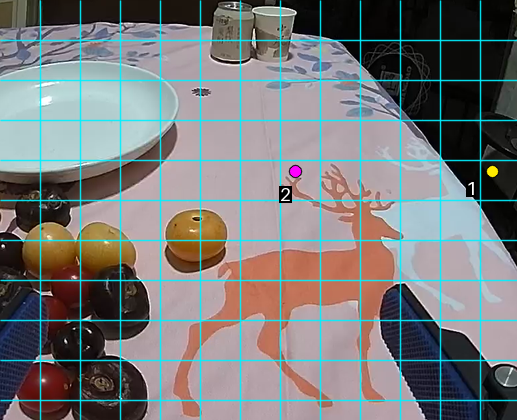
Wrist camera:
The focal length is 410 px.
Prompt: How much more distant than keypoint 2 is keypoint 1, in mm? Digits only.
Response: 1285

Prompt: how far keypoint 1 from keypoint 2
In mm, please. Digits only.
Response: 1662

